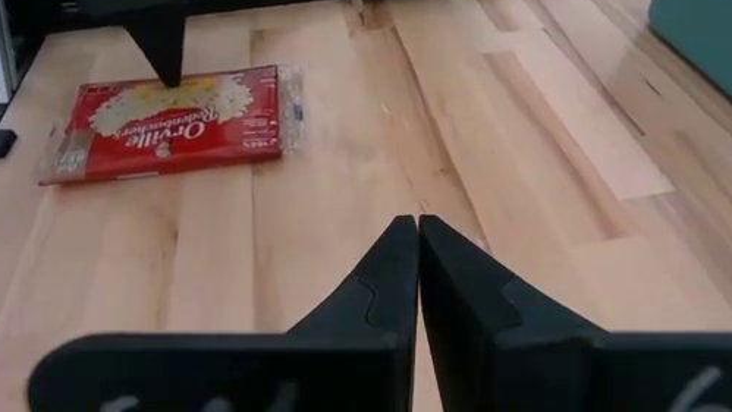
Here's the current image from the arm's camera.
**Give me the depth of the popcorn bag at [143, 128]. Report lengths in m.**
approximately 0.340 meters

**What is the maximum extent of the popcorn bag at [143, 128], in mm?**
approximately 180 millimeters

